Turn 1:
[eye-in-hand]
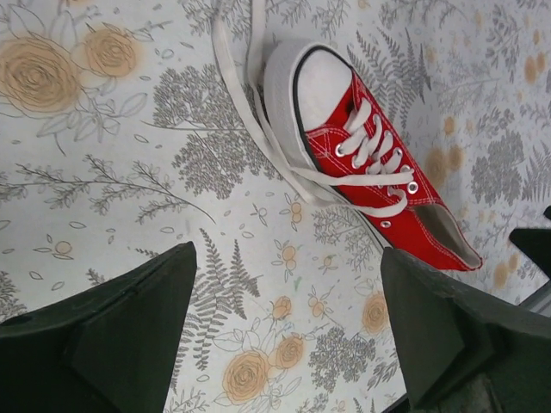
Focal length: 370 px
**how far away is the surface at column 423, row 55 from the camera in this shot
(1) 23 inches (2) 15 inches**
(2)

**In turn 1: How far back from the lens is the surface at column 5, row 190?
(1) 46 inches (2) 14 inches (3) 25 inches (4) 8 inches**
(4)

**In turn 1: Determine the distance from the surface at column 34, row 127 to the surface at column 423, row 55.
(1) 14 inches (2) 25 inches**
(1)

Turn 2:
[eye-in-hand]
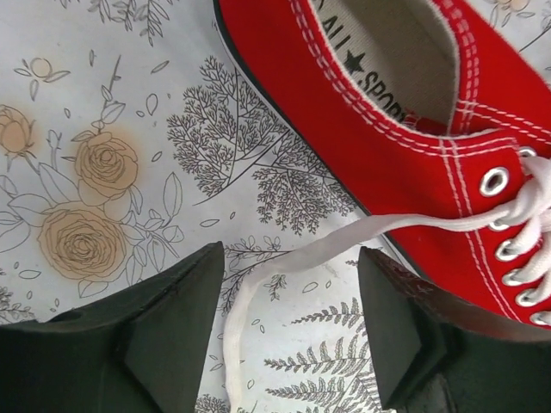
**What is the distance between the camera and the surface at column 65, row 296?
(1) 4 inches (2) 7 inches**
(2)

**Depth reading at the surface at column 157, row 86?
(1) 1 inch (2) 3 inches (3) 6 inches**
(3)

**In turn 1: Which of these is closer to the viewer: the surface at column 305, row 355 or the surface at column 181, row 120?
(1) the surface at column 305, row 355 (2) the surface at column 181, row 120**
(2)

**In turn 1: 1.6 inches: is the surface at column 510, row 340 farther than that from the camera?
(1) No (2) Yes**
(2)

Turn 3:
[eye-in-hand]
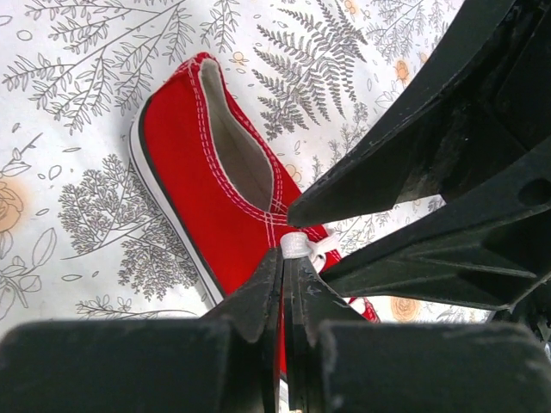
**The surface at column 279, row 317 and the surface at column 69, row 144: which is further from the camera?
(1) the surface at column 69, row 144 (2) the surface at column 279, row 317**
(1)

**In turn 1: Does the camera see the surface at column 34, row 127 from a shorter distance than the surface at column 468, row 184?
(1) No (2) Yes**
(2)

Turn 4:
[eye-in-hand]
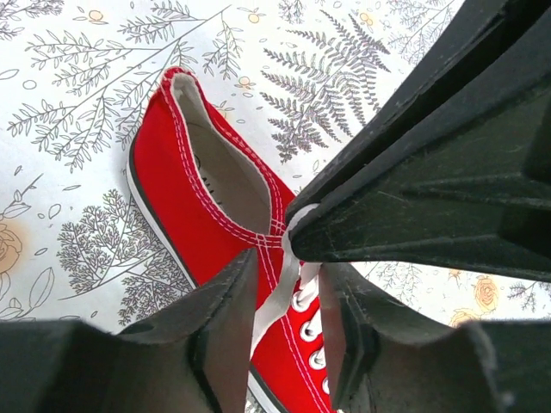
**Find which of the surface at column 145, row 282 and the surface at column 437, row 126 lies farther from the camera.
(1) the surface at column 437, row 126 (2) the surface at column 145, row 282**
(2)

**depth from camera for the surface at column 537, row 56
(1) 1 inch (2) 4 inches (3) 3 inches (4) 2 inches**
(3)

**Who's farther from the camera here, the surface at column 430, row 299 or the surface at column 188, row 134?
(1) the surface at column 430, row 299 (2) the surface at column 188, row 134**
(1)

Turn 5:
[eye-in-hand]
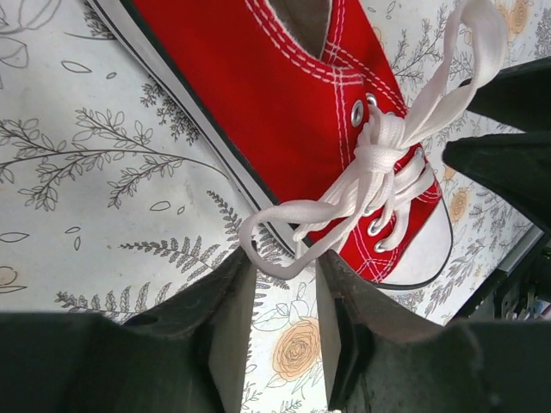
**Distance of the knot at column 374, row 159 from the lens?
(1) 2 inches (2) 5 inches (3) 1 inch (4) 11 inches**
(2)

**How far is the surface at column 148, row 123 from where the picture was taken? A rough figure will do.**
6 inches

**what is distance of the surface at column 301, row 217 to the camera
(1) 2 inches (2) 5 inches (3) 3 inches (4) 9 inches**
(2)

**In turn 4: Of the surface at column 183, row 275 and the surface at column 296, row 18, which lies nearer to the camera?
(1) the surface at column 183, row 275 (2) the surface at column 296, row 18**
(1)

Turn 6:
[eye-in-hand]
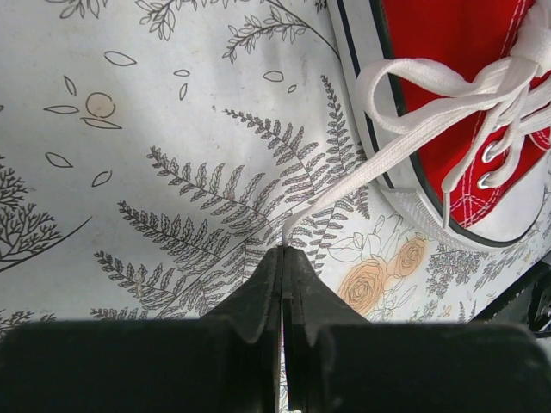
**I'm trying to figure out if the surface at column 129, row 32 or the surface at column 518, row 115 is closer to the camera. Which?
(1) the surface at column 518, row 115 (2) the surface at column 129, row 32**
(2)

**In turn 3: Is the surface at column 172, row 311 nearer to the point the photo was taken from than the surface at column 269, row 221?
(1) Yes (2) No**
(2)

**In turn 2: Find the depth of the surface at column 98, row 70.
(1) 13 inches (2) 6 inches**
(2)

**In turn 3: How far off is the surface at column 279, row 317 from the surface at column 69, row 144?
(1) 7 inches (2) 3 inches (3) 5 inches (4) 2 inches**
(1)

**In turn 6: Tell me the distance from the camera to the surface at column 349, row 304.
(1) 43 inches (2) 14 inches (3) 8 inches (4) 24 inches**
(3)

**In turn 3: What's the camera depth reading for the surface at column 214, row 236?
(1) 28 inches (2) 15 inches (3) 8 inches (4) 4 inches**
(3)

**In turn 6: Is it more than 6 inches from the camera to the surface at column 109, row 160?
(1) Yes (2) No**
(2)

